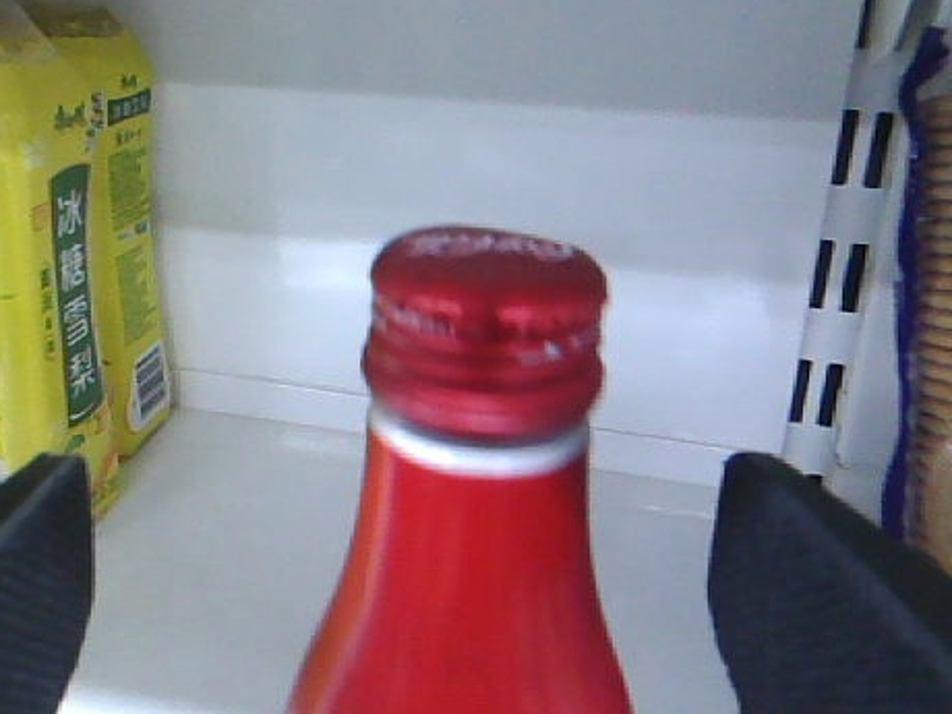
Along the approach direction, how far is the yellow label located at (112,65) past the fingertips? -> 30.1 cm
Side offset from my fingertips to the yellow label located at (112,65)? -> left: 11.1 cm
